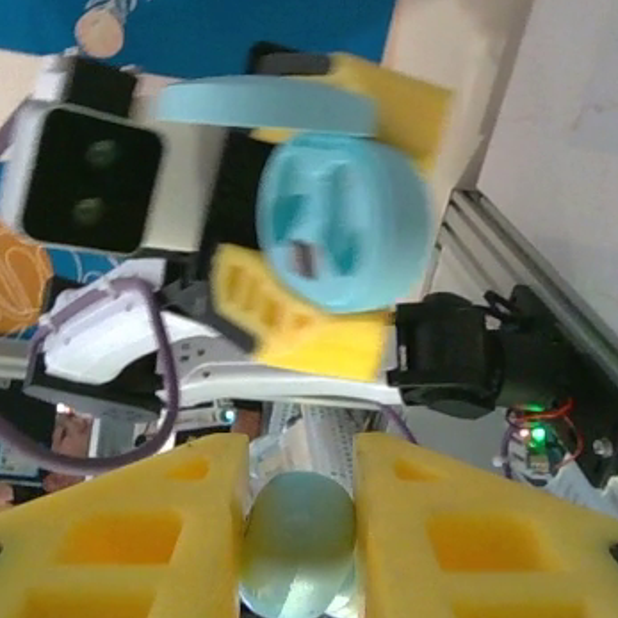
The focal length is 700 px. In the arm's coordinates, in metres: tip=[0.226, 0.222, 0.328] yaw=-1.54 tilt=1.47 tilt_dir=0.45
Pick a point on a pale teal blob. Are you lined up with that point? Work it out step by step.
Pale teal blob: at (298, 558)
Where the gripper would land, going straight down: (302, 462)
Gap right in the picture ≈ 0.004 m
Gap up in the picture ≈ -0.013 m
Picture right, in the arm's axes = (cos(yaw), sin(yaw)) = (cos(-1.54), sin(-1.54)) = (0.031, -1.000)
Picture up, in the arm's axes = (-sin(yaw), cos(yaw)) = (1.000, 0.031)
Move = gap right × picture right + gap up × picture up = 0.004 × (0.031, -1.000) + (-0.013) × (1.000, 0.031) = (-0.013, -0.004) m
New position = tip + move = (0.226, 0.222) + (-0.013, -0.004) = (0.213, 0.218) m
Distance to move = √((-0.013)² + (-0.004)²) = 0.014 m
Lined up (within 0.02 m)? 0.014 < 0.02, so yes
